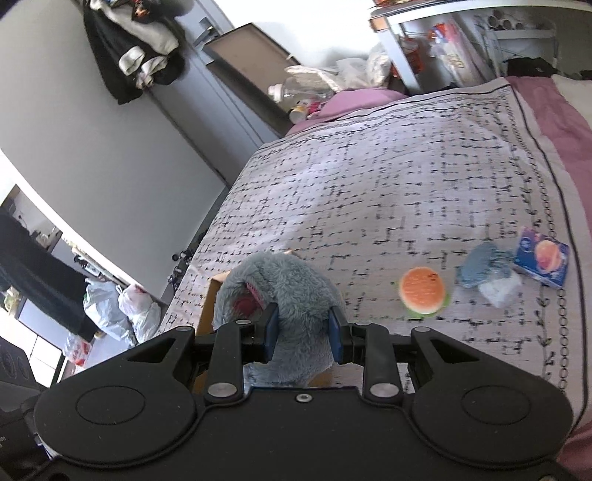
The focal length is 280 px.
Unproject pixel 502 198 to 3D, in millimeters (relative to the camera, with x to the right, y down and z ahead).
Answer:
(268, -62, 300)

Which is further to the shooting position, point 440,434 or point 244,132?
point 244,132

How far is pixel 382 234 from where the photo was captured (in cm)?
37.6

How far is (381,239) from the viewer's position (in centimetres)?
37.3

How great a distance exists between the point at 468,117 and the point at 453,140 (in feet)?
0.266

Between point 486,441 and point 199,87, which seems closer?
point 486,441

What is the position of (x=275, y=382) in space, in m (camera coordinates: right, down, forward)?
(-0.015, 0.071, 0.130)

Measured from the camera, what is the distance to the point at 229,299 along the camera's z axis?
0.146m

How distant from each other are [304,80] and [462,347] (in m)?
0.953

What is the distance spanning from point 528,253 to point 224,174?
182.8 centimetres

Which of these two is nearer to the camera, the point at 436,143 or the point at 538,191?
the point at 538,191

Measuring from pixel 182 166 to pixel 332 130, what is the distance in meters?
1.278

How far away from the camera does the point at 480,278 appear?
24.0 cm

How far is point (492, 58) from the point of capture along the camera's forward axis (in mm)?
686

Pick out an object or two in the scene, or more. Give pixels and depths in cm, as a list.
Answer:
- burger-shaped soft toy [423, 291]: 26.6 cm
- plush [285, 281]: 14.0 cm
- blue carton [542, 256]: 21.5 cm

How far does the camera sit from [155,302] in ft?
4.578

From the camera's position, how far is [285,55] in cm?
100.4

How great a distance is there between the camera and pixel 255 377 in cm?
13.2
